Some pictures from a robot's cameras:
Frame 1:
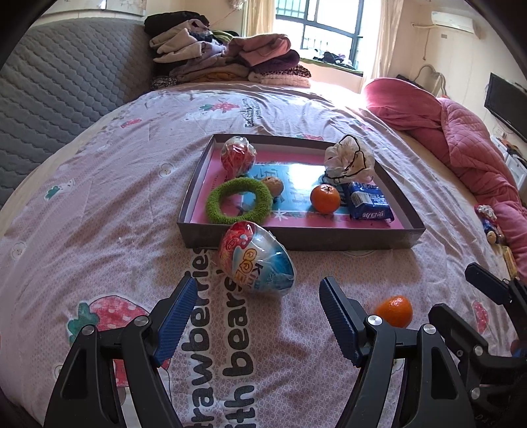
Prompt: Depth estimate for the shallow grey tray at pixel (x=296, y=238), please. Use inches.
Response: ~7.8 in

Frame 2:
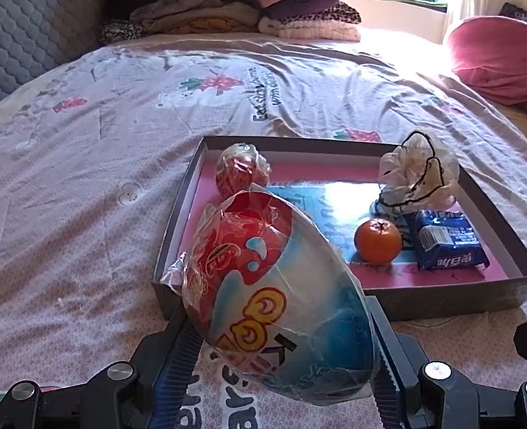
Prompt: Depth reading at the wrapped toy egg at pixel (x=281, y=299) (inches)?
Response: ~3.3 in

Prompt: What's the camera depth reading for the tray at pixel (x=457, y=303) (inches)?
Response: ~8.8 in

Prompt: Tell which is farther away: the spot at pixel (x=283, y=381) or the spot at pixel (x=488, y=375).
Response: the spot at pixel (x=488, y=375)

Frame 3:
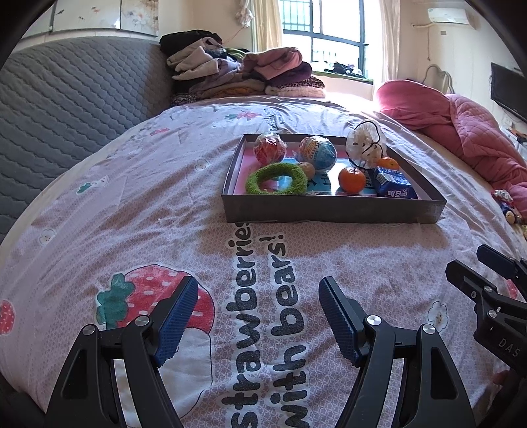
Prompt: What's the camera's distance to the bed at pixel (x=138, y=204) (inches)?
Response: ~9.8 in

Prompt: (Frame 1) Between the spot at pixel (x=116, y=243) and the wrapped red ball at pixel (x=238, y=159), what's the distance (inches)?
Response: ~7.5 in

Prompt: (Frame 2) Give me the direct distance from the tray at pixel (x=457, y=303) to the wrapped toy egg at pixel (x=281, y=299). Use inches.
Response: ~8.0 in

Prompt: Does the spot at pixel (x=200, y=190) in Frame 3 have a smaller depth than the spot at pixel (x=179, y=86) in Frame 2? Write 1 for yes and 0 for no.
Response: 1

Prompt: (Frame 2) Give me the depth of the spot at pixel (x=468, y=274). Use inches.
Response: ~10.2 in

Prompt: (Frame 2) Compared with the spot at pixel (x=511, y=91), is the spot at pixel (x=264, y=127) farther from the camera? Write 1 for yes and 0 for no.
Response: 0

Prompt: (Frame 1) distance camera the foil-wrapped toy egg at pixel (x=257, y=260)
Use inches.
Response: ~5.7 in

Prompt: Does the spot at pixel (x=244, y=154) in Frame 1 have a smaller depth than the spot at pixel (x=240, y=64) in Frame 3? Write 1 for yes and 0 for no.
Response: 1

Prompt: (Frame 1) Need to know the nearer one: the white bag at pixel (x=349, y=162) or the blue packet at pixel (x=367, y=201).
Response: the blue packet

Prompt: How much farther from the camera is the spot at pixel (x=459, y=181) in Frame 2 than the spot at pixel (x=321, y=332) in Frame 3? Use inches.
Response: 9.3 in

